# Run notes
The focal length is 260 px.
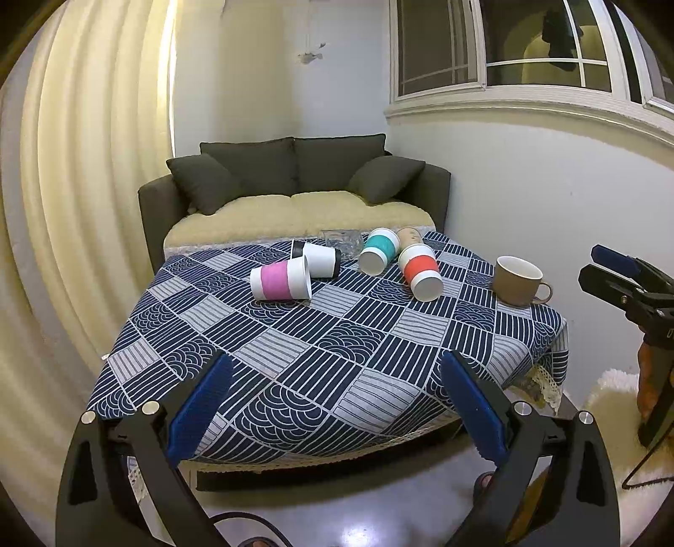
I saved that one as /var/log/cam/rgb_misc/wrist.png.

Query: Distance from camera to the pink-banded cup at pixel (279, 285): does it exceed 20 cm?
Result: Yes.
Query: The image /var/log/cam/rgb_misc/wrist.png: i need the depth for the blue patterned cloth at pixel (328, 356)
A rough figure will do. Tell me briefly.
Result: Roughly 31 cm from the viewpoint.
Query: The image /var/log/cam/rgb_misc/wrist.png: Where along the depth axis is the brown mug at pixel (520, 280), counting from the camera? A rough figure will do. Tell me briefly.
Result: 37 cm or so.
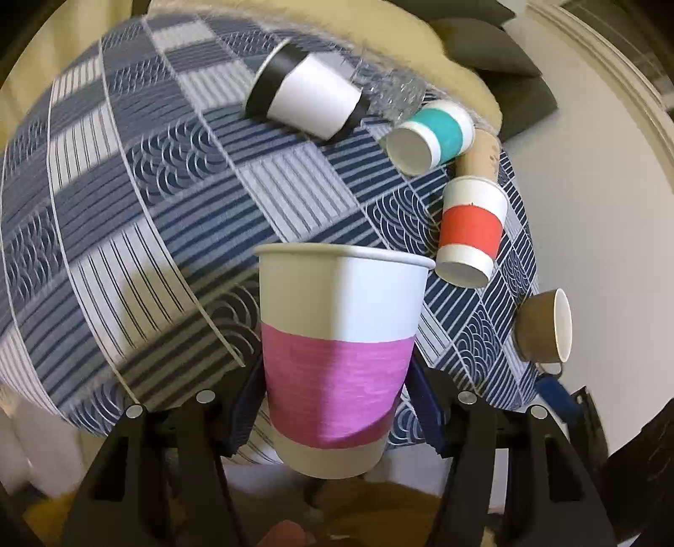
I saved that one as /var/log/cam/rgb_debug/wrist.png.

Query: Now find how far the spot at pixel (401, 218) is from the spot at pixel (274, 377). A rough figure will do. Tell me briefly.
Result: approx 19 cm
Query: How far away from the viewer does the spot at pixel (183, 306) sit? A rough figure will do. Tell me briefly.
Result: Roughly 14 cm.
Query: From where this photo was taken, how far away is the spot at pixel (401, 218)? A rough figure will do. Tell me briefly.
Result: Approximately 23 cm.
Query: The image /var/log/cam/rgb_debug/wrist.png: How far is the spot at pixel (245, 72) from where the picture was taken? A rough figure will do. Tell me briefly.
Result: Close to 19 cm.
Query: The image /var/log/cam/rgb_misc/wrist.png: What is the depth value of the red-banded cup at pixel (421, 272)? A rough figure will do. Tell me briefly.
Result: Looks like 41 cm.
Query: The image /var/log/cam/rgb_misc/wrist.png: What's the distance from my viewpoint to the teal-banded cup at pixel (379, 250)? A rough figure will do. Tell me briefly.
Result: 48 cm, roughly.
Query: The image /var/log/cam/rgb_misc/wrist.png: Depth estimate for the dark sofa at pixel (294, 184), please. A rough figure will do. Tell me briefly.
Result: 137 cm.
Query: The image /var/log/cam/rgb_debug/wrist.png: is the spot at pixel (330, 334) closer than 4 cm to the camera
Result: No.
